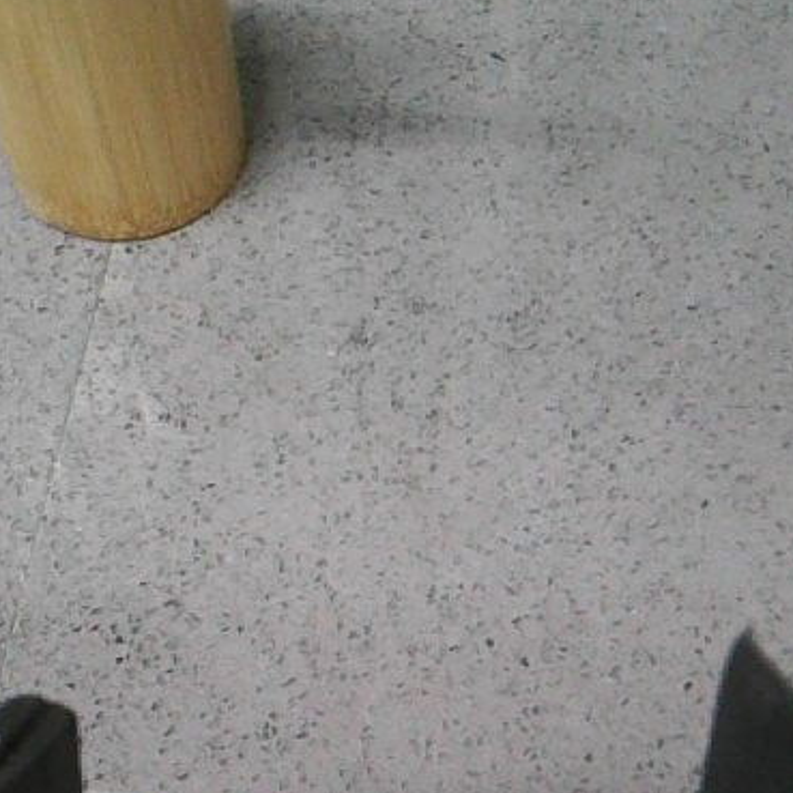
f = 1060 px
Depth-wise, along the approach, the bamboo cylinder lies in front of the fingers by 21.1 centimeters.
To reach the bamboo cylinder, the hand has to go left.
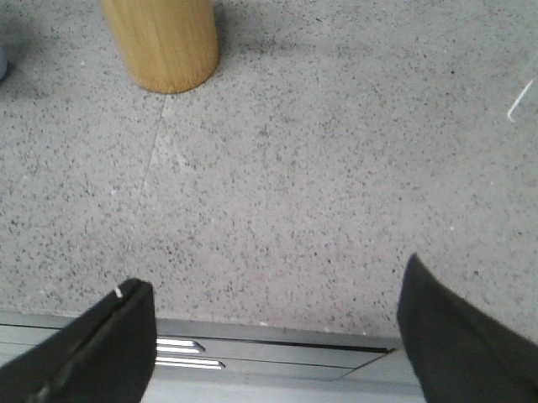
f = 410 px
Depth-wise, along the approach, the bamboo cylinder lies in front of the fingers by 21.4 centimeters.
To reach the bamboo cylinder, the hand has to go left.
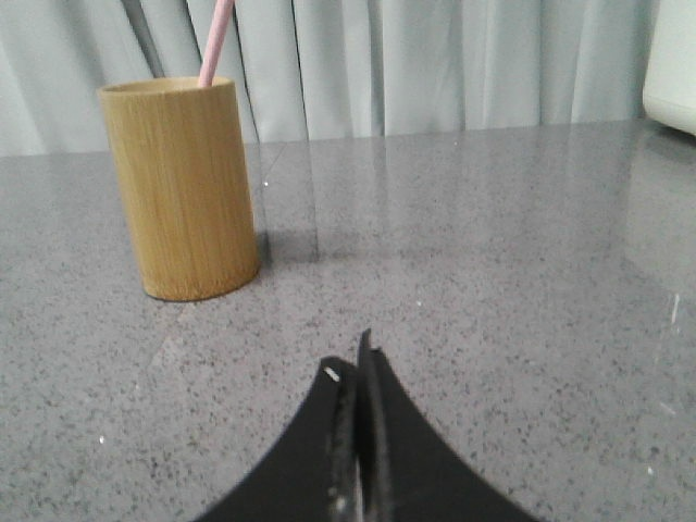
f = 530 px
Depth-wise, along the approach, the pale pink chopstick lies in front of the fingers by 21.7 centimeters.
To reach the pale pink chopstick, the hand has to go left.
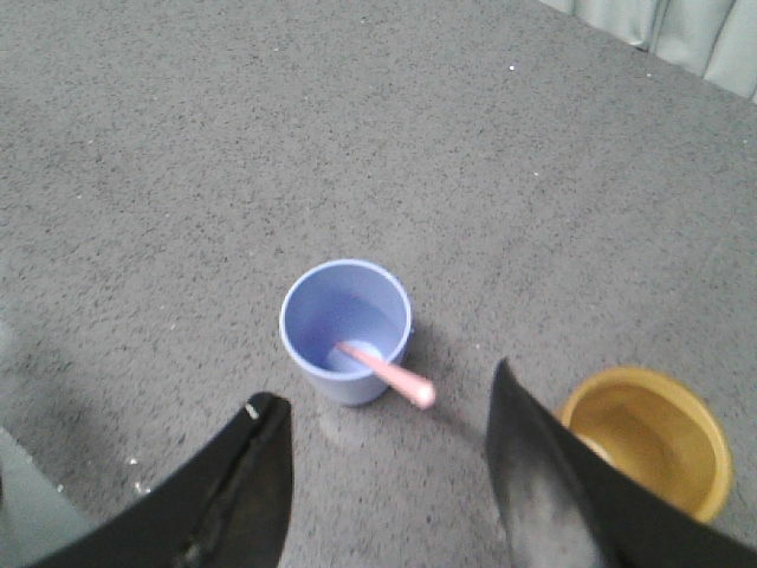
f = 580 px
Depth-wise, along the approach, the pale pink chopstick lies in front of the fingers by 11.7 centimeters.
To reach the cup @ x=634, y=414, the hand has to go right.
